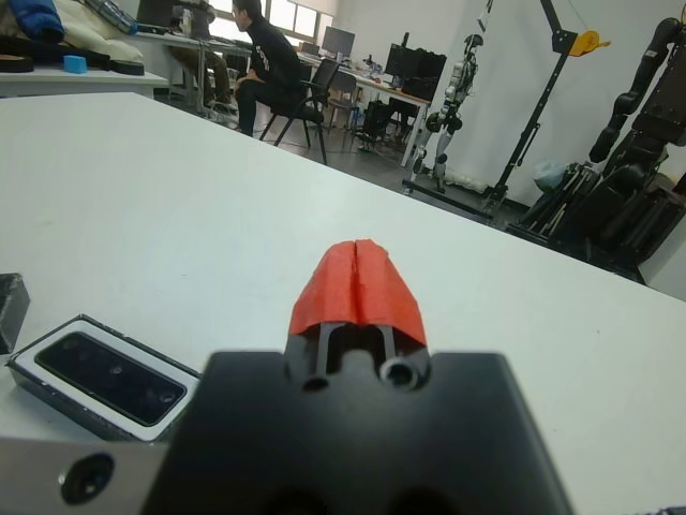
Question: How much distance separates the camera from the seated person at 263,59, in m? No need to be exact. Return JSON.
Answer: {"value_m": 2.63}

Question: So how far away from us is the point at 580,143 in this picture, in m? No need to be exact. Return JSON.
Answer: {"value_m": 2.80}

Question: Which is farther out, the point at 590,199 or the point at 496,334? Return JSON.
Answer: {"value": "point at 590,199"}

Question: Quick one: the point at 123,312 or the point at 72,144, which is farther out from the camera? Return JSON.
Answer: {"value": "point at 72,144"}

Question: Estimate how far from the lens the point at 393,58 is. (Unit: m) No need to be exact. Return JSON.
Answer: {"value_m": 3.98}

